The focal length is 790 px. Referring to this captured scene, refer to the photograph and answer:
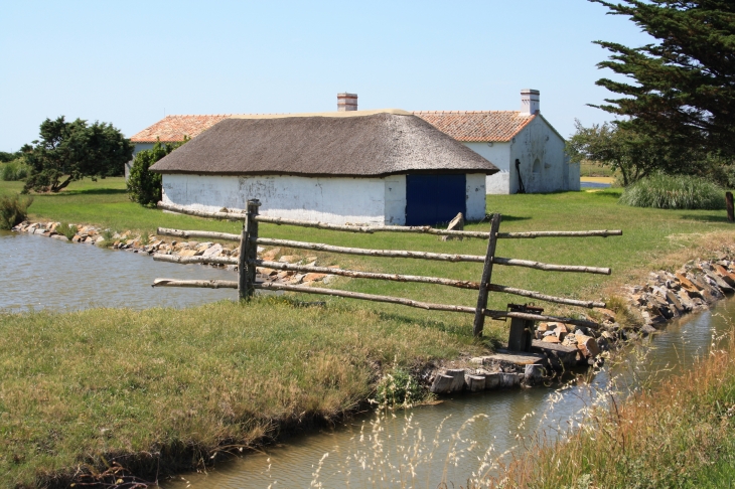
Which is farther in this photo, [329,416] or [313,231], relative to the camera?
[313,231]

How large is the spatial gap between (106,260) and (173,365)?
40.9 ft

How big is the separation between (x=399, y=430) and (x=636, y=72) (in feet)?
60.5

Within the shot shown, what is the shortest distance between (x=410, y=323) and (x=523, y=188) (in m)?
28.6

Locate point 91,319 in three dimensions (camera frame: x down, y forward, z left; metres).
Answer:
(0.87, 9.12, 3.20)

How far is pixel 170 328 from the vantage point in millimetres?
8812

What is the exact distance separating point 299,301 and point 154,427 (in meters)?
4.44

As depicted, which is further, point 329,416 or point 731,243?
point 731,243

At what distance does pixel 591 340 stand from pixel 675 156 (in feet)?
81.2

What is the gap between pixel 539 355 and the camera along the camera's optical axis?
375 inches

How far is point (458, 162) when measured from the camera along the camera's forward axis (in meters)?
23.8

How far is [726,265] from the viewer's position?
1725cm

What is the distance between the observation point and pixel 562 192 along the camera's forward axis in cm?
3872

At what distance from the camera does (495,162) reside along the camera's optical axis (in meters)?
36.9

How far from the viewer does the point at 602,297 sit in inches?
488

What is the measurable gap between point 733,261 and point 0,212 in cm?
2265

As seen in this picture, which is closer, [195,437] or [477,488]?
[477,488]

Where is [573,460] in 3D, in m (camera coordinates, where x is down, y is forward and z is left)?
(1.32, 4.80, -1.25)

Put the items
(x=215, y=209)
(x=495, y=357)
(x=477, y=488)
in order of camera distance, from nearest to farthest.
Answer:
(x=477, y=488)
(x=495, y=357)
(x=215, y=209)

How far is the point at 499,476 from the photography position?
481 cm

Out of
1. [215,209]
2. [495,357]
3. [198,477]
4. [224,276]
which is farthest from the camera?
[215,209]

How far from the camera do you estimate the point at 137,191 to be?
3172 cm

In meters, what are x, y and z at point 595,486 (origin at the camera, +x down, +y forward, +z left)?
(1.41, 4.57, -1.32)
